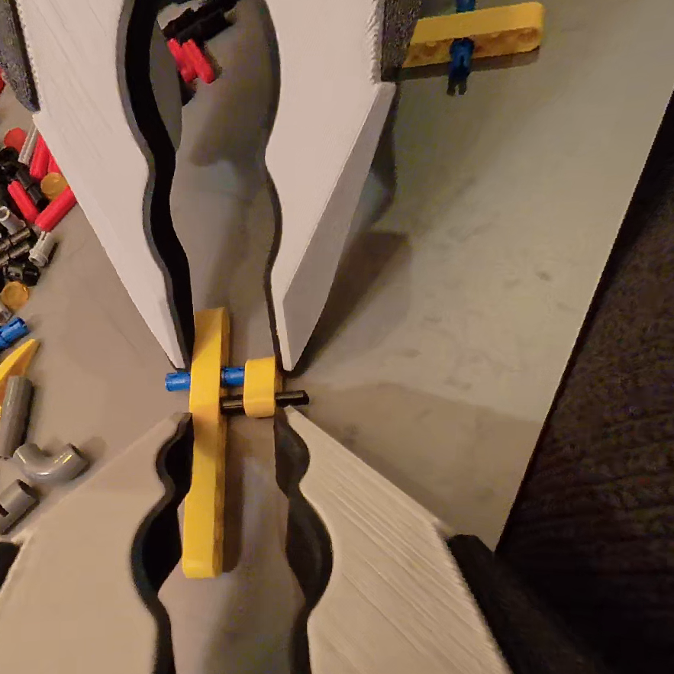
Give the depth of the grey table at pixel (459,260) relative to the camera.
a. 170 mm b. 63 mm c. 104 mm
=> a
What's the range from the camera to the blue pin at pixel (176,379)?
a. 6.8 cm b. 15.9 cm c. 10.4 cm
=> b
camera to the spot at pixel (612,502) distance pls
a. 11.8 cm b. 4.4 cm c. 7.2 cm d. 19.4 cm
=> a
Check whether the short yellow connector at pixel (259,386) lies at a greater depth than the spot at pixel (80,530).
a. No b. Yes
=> b
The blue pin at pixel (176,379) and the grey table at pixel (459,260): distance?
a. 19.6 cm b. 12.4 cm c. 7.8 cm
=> c
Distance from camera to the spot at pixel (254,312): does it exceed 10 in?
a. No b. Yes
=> a
